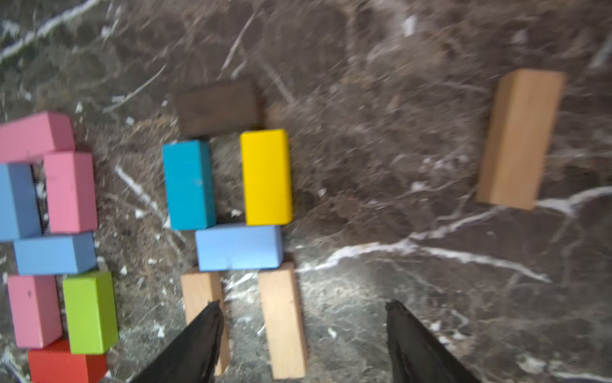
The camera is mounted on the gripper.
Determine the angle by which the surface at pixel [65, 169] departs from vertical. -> 88 degrees
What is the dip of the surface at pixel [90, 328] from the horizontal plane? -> 3 degrees
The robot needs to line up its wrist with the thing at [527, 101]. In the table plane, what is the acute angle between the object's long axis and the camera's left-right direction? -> 80 degrees
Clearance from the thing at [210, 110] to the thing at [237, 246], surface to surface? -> 5.9 cm
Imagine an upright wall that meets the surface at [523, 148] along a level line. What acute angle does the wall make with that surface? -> 87 degrees
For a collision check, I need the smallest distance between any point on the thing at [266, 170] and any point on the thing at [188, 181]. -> 3.0 cm
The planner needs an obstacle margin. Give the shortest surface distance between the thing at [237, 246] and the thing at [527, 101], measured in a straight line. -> 13.0 cm
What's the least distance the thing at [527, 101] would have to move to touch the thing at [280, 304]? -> 12.7 cm
